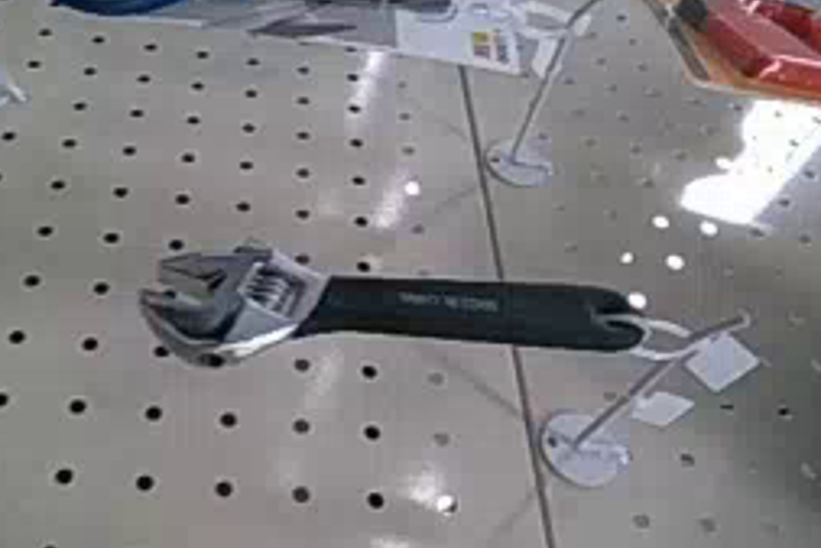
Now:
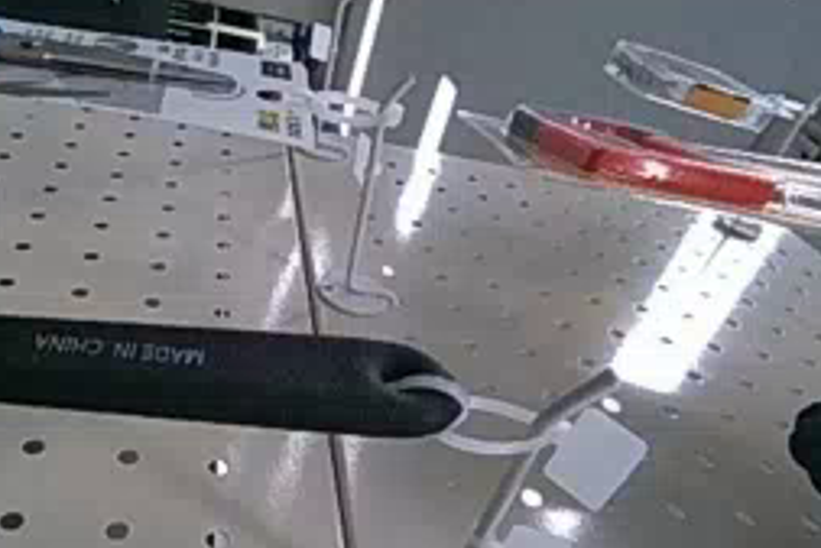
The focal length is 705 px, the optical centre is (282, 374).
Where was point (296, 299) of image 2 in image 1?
[468, 170]
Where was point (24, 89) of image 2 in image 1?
[290, 27]
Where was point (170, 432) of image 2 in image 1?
hidden
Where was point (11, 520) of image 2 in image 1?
[301, 364]
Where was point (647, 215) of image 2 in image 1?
hidden
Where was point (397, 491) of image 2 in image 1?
hidden
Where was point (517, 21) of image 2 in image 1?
out of view
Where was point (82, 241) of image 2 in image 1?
[293, 120]
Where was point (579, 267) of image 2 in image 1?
[715, 124]
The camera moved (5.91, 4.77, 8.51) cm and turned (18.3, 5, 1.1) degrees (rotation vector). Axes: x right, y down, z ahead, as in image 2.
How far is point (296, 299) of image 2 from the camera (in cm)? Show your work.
In image 1: (468, 170)
Lens distortion: small
Without the rotation = (468, 170) rotated by (-18.3, -5, -1.1) degrees = (396, 400)
Disparity in y = 400 − 299 = 101 px
Pixels from centre = 400 − 374 = 26 px
Depth = (focal length × move down − pixels from centre × move ahead) ÷ disparity = (705 × 4.77 − 26 × 8.51) ÷ 101 = (3362.85 − 221.26) ÷ 101 = 3141.59 ÷ 101 = 31.1 cm
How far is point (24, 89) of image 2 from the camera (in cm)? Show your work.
In image 1: (290, 27)
Lens distortion: small
Without the rotation = (290, 27) rotated by (-18.3, -5, -1.1) degrees = (226, 276)
Disparity in x = 226 − 24 = 202 px
Pixels from centre = 226 − 282 = -56 px
Depth = (focal length × move right − pixels from centre × move ahead) ÷ disparity = (705 × 5.91 − (-56) × 8.51) ÷ 202 = (4166.55 − (-476.56)) ÷ 202 = 4643.11 ÷ 202 = 23.0 cm
